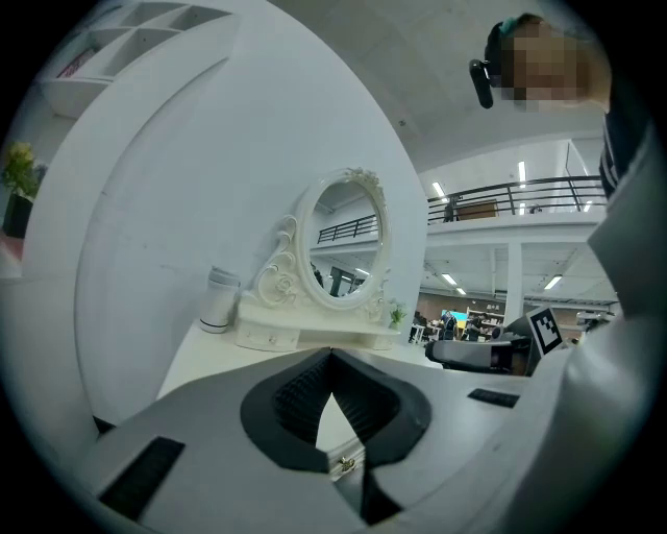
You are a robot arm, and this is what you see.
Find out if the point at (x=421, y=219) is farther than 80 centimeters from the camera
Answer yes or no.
yes

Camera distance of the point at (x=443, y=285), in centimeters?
534.4 centimeters

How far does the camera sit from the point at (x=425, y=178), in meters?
4.275 meters

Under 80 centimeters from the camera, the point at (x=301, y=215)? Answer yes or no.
yes

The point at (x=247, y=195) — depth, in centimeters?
49.3 centimeters

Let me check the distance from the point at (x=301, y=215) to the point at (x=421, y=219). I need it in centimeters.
117.2 centimeters

